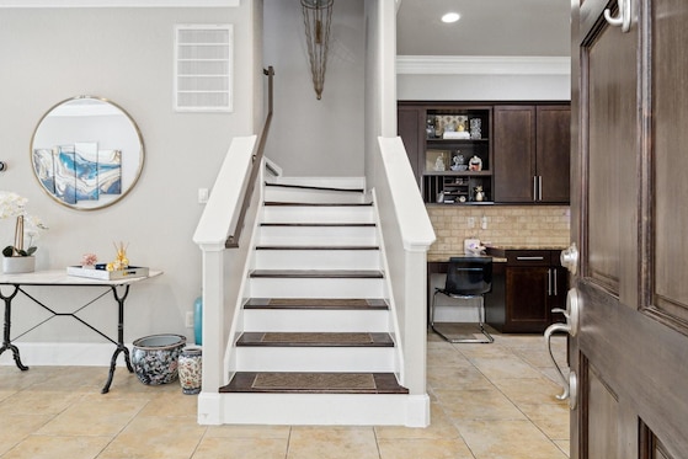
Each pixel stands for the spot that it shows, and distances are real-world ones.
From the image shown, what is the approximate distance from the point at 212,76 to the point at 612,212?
11.4 ft

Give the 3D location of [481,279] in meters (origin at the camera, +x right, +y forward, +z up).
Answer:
(1.30, 4.76, -0.48)

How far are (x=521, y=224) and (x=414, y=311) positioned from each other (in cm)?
339

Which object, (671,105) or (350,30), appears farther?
(350,30)

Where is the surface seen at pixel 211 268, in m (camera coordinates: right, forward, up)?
(-0.73, 2.68, -0.21)

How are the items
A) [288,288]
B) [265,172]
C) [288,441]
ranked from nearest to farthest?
[288,441] < [288,288] < [265,172]

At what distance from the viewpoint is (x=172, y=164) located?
149 inches

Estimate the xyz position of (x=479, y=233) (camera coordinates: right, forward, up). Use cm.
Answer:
(150, 558, -4)

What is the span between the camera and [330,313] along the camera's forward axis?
3233 millimetres

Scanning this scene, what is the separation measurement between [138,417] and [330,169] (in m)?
3.49

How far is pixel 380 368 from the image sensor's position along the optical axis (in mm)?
2982

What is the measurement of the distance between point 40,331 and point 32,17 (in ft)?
7.95

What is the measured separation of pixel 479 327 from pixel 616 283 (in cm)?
471

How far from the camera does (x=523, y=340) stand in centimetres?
480

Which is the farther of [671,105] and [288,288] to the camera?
[288,288]

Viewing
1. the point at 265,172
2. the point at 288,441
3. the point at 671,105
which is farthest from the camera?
the point at 265,172

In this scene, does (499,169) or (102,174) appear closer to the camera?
(102,174)

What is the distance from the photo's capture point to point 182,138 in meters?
3.79

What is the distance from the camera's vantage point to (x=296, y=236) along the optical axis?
4.04 m

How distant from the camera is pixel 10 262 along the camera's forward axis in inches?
134

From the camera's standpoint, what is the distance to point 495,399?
3204 mm

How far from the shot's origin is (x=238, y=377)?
287 centimetres

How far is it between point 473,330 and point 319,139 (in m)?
2.66
